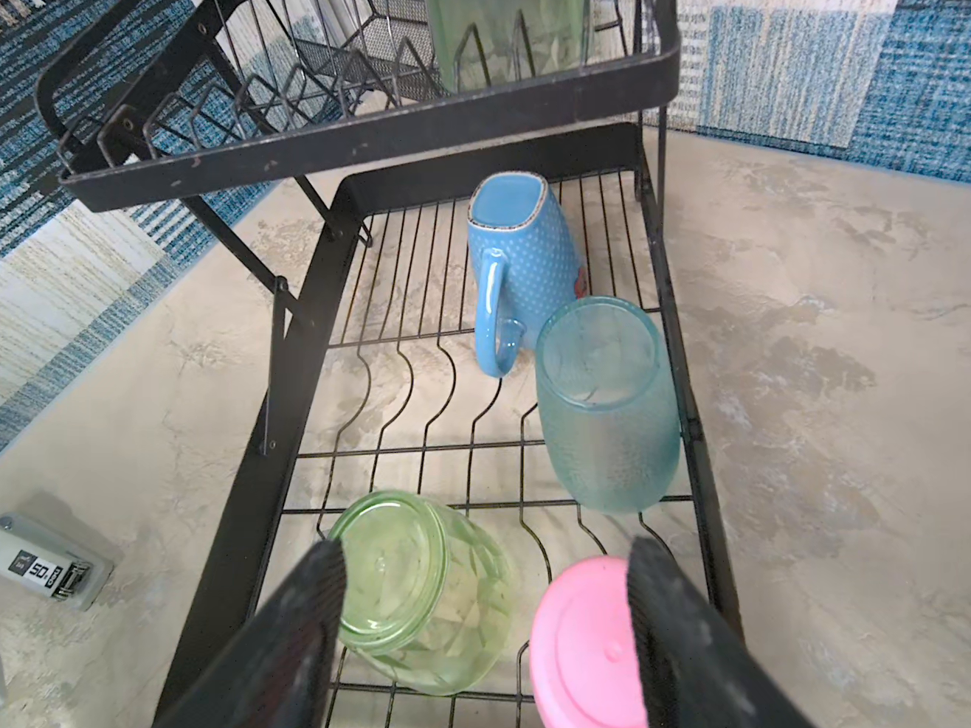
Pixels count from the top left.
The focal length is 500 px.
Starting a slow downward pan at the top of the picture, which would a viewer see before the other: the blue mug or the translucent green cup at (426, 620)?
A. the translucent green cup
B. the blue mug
B
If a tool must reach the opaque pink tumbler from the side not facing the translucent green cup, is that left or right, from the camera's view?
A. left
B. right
B
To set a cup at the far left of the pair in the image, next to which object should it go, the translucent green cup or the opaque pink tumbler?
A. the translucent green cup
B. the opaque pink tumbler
A
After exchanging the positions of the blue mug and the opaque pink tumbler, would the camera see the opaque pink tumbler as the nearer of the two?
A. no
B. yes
A
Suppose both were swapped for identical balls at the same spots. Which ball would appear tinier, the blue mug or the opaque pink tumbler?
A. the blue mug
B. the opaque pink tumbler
A
